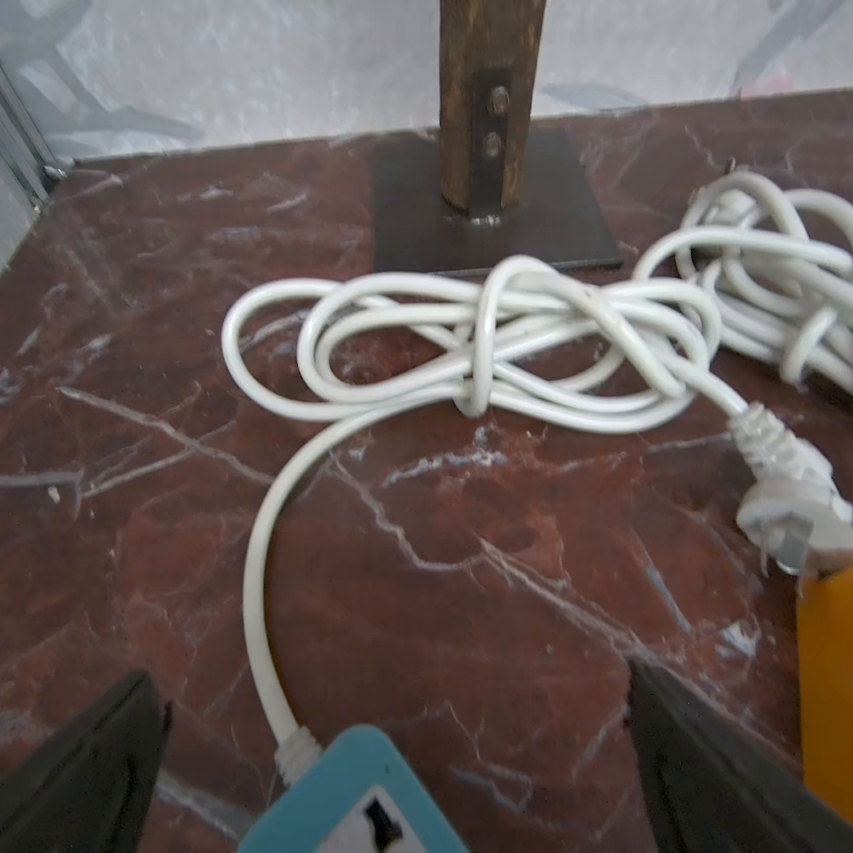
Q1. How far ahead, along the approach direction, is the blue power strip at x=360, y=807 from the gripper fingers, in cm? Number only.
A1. 0.5

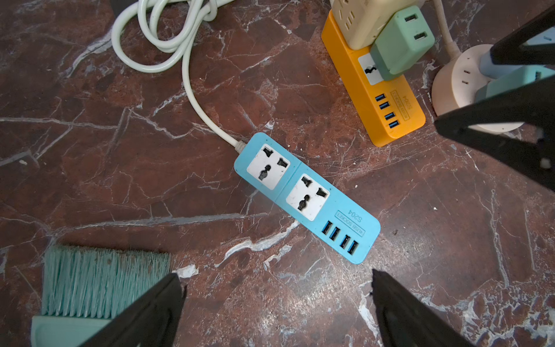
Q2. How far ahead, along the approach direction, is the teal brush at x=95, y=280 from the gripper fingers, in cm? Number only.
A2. 6.8

